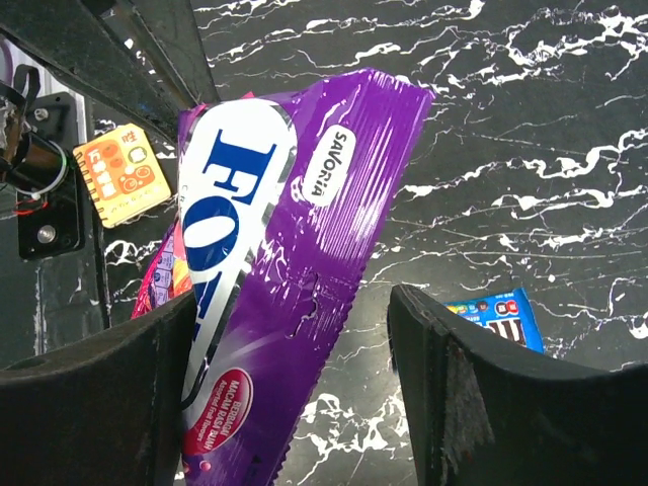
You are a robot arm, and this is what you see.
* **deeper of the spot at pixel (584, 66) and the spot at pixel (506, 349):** spot at pixel (584, 66)
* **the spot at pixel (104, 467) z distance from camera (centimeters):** 7.2
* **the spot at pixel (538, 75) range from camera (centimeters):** 43.8
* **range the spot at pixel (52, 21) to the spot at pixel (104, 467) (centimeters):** 10.0
